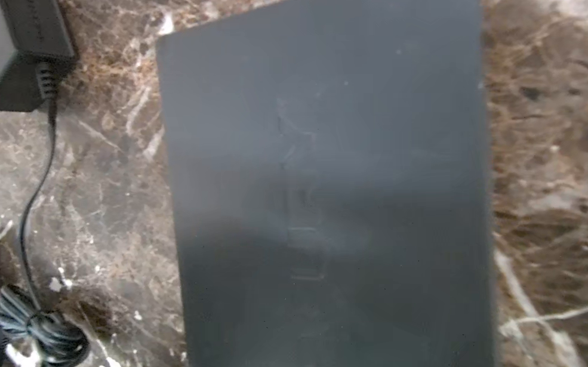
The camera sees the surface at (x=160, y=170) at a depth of 18 centimeters.
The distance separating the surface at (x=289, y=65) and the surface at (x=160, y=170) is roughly 10 centimeters.
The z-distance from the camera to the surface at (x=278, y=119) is 11 centimeters.
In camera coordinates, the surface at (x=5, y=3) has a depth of 19 centimeters.
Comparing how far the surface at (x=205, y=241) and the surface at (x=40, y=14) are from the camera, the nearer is the surface at (x=205, y=241).
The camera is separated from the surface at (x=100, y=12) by 20 centimeters.
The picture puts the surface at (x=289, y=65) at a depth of 11 centimeters.
